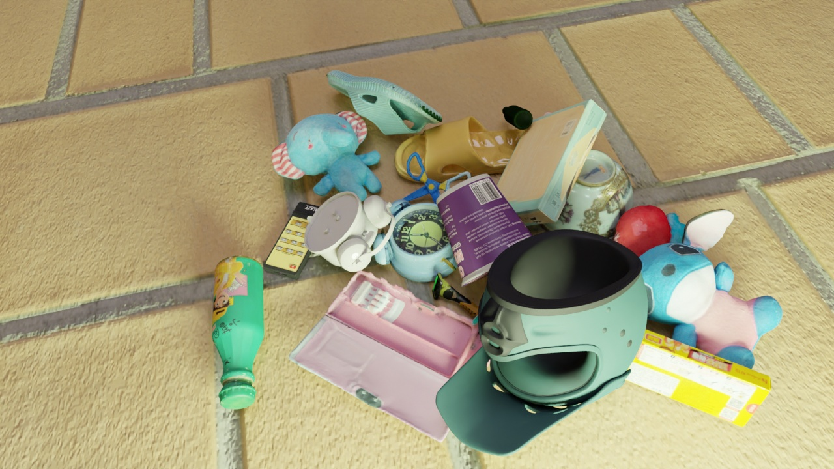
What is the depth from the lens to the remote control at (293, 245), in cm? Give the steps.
Opposite edges: (317, 206), (279, 274)
True span across the view: about 12.2 cm
Apparent span = sqrt((317 - 279)^2 + (274 - 206)^2) = 78 px
Focal length: about 600 px
Distance from the camera = focal length * true span / apparent span = 600 * 12.2 / 78 = 93.8 cm
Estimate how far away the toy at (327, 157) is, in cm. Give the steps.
Opposite edges: (271, 155), (380, 155)
True span across the view: about 17.8 cm
Apparent span = 380 - 271 = 109 px
Distance from the camera = focal length * true span / apparent span = 600 * 17.8 / 109 = 98.0 cm
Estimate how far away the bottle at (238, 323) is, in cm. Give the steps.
Opposite edges: (238, 256), (238, 409)
True span across the view: about 20.8 cm
Apparent span = 409 - 256 = 153 px
Distance from the camera = focal length * true span / apparent span = 600 * 20.8 / 153 = 81.6 cm
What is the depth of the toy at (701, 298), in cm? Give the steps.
Opposite edges: (722, 209), (722, 358)
True span across the view: about 19.9 cm
Apparent span = 358 - 209 = 149 px
Distance from the camera = focal length * true span / apparent span = 600 * 19.9 / 149 = 80.1 cm
